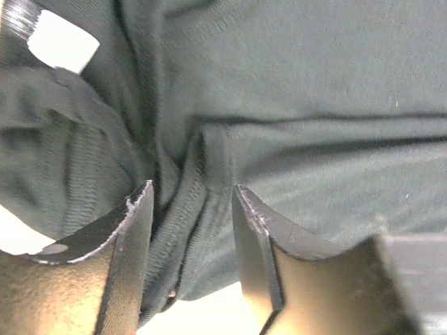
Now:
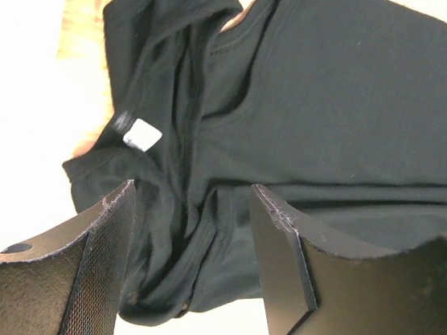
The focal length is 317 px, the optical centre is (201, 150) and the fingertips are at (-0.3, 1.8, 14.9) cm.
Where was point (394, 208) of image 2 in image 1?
out of view
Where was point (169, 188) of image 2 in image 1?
[127, 133]
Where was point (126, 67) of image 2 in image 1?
out of view
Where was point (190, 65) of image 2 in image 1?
out of view
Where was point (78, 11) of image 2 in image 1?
out of view
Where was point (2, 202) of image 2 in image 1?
out of view
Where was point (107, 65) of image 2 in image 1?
out of view
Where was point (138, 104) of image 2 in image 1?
out of view
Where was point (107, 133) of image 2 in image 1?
[4, 39]
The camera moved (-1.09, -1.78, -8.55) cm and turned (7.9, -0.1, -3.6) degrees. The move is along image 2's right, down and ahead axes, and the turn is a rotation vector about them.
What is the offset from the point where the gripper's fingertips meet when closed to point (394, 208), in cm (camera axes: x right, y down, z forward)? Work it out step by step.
Same point in image 1: out of view, so can't triangulate
Estimated depth ≈ 31.9 cm
Right of the camera ≈ 19.6 cm
Down from the camera ≈ 5.9 cm
Offset = (right, down, depth) − fingertips = (19.6, 5.9, 31.9) − (-0.3, 1.8, 14.9) = (19.9, 4.1, 17.0) cm
Between the fingers? no
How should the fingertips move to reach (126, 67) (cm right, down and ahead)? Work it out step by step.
Same point in image 1: out of view, so can't triangulate
Estimated depth ≈ 19.3 cm
Right of the camera = (x − centre x) × depth / focal length = (126 − 201) × 19.3 / 317 = -4.6 cm
Down from the camera = (y − centre y) × depth / focal length = (67 − 150) × 19.3 / 317 = -5.1 cm
Offset = (right, down, depth) − fingertips = (-4.6, -5.1, 19.3) − (-0.3, 1.8, 14.9) = (-4.3, -6.9, 4.4) cm
Between the fingers? no
